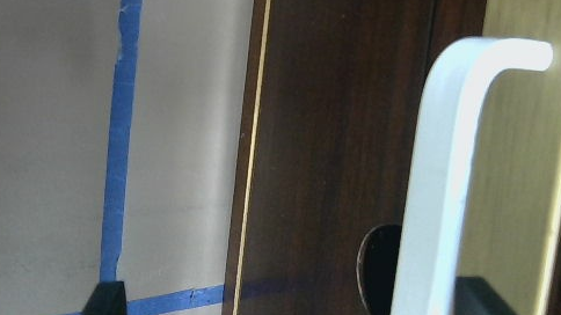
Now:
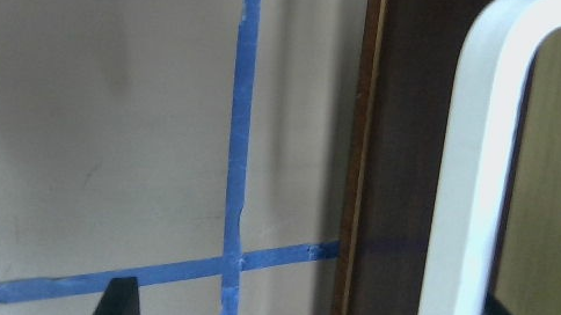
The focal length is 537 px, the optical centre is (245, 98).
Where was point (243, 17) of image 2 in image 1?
[120, 57]
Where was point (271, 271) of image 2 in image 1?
out of view
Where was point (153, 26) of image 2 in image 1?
[20, 64]
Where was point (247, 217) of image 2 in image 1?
[125, 264]
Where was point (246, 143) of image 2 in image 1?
[123, 186]
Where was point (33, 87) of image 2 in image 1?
out of view
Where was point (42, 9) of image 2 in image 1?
out of view
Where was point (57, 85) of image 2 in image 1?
out of view
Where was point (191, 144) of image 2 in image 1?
[62, 188]
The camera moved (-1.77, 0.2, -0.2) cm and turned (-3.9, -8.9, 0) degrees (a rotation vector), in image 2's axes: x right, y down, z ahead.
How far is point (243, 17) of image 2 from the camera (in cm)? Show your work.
Match in image 1: (120, 57)
Lens distortion: small
Corrected for the turn = (120, 57) rotated by (3.9, 8.9, 0) degrees = (205, 21)
Parallax in x = 205 - 243 = -38 px
Pixels from centre = 205 - 245 = -40 px
Depth = (focal length * move right - pixels from centre * move ahead) / parallax = (537 * (-1.77) - (-40) * (-0.2)) / (-38) = (-950.49 - 8) / (-38) = -958.49 / (-38) = 25.2 cm
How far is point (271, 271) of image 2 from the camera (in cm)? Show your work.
Match in image 1: out of view, so can't triangulate
Estimated depth: about 28.4 cm
